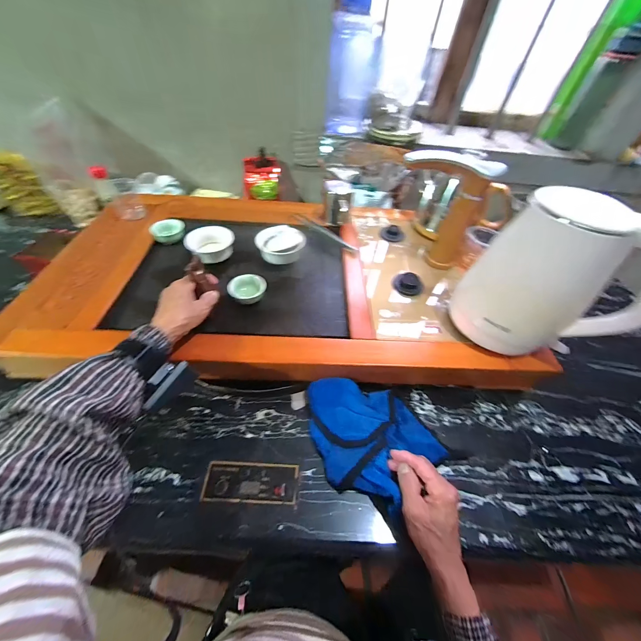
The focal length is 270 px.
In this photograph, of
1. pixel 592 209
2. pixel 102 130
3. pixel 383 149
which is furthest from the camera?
pixel 102 130

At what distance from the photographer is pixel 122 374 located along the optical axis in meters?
0.285

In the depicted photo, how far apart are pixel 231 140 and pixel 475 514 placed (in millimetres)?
911

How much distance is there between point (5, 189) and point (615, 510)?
134.6 cm

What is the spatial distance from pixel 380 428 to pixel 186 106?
818mm

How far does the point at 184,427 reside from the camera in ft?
1.312

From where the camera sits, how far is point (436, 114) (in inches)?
31.98

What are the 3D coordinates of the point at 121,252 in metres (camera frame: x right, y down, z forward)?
(-0.374, -0.129, 0.517)

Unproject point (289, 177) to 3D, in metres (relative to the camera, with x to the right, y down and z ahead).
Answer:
(-0.088, -0.397, 0.764)

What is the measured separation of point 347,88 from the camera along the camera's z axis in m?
0.703

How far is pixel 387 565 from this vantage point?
385 mm

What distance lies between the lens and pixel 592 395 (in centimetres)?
49.1

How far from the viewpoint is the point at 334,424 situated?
15.33 inches

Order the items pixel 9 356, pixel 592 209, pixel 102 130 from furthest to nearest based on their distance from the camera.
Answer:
1. pixel 102 130
2. pixel 9 356
3. pixel 592 209

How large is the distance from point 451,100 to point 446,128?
0.240 ft

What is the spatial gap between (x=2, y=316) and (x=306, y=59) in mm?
749

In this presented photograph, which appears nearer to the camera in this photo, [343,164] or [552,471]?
[552,471]

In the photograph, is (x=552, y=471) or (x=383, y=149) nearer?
(x=552, y=471)

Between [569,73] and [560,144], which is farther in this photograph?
[560,144]

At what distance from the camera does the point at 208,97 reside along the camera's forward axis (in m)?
0.651

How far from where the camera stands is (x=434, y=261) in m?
0.565

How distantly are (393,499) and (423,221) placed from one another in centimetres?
56.9

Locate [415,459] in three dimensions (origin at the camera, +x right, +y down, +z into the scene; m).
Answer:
(0.117, 0.172, 0.340)
